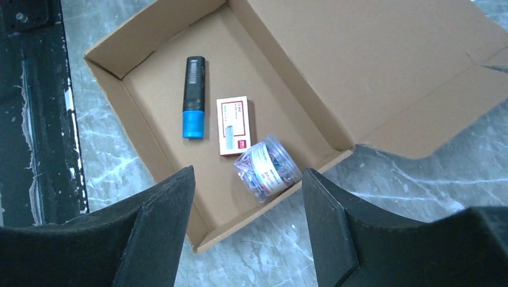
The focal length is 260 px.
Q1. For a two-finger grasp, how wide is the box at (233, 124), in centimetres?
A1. About 3.7cm

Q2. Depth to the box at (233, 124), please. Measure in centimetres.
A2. About 31.0cm

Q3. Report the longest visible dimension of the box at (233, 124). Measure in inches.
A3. About 2.7in

